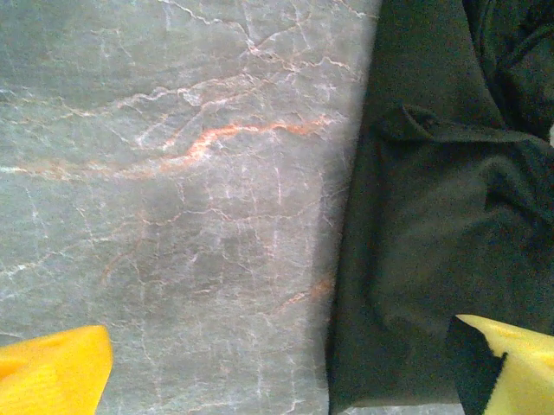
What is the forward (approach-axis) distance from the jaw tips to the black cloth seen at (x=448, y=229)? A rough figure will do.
About 0.12 m, forward only.
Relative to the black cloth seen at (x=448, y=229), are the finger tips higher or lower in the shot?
The finger tips are lower in the shot.
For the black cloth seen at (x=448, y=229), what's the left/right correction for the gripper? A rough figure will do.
Roughly 0.11 m right.
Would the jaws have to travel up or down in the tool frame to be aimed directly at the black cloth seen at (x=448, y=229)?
It's down.
